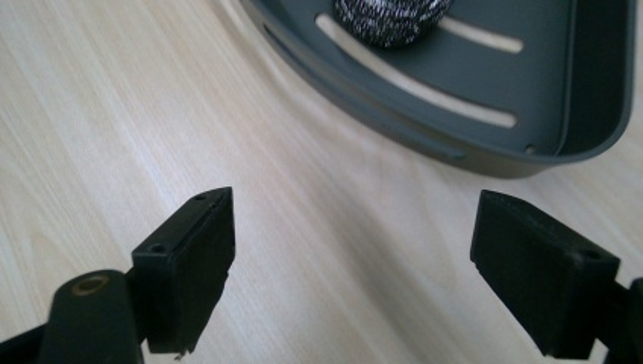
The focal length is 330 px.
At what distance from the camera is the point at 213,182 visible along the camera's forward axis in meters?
0.175

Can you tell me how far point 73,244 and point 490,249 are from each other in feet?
0.657

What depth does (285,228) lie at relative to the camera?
0.169 metres

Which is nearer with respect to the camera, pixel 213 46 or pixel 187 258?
pixel 187 258

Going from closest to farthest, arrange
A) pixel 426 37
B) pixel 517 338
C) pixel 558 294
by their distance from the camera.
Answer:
pixel 558 294 → pixel 517 338 → pixel 426 37

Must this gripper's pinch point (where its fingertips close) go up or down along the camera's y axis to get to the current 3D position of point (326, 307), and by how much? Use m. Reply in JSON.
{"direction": "down", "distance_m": 0.055}

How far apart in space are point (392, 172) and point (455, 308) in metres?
0.073

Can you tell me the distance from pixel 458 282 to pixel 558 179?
72 mm

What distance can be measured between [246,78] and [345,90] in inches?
2.43

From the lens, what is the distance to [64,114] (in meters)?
0.186

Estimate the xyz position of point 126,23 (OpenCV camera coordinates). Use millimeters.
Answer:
(-113, -92, 191)

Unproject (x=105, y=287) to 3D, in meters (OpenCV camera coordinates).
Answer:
(-0.040, 0.020, 0.061)

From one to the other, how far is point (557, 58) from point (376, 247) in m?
0.134

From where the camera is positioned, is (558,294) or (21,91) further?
(21,91)

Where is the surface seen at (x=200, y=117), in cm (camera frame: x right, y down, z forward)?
(-6.6, -3.5, 18.0)

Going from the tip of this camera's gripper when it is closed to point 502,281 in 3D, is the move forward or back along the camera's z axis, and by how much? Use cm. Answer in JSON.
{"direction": "back", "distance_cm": 3.5}

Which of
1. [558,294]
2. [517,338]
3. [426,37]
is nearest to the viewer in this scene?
[558,294]

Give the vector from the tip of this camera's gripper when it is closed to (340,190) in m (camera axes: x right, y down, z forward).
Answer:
(0.001, -0.002, 0.057)

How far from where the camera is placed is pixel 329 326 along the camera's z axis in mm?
161

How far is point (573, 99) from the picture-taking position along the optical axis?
0.525ft

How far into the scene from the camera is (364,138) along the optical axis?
0.562 feet

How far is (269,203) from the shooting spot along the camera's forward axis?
171 mm

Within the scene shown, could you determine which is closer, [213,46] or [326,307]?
[326,307]

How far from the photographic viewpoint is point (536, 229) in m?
0.067

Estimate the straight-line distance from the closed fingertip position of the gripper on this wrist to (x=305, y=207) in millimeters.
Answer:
60

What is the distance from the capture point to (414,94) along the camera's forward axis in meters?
0.172
